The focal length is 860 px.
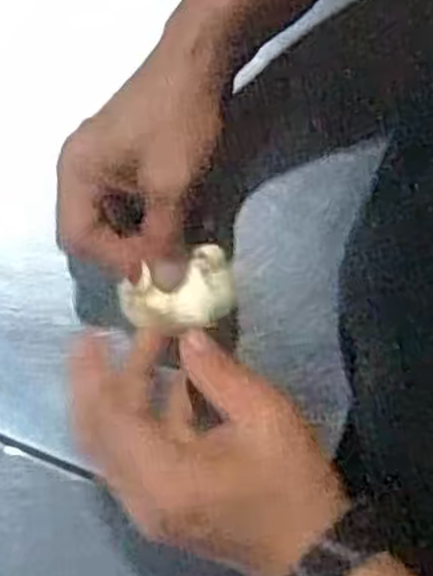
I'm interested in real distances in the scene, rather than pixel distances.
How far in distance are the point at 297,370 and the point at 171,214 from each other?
11.8 centimetres

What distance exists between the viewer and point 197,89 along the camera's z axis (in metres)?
0.38

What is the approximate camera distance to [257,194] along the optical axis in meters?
0.47

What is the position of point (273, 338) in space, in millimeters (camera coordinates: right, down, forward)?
(29, 26, 465)

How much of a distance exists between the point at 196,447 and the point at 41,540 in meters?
0.13

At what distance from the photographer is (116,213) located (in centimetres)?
40.8

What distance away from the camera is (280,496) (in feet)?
1.17

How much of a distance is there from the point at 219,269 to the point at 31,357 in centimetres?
11.1

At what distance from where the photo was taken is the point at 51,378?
17.74 inches

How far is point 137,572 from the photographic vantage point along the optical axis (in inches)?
17.49

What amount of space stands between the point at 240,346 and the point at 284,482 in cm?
11.6

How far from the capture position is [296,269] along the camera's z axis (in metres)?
0.47

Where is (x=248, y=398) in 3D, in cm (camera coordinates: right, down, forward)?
(1.3, 4.5, 37.5)

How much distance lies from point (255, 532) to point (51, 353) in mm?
152

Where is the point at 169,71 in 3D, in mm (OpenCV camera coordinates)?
(-21, -99, 385)

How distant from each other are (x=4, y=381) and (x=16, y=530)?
73 mm

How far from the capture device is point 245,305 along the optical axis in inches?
18.38

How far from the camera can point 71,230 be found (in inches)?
15.97
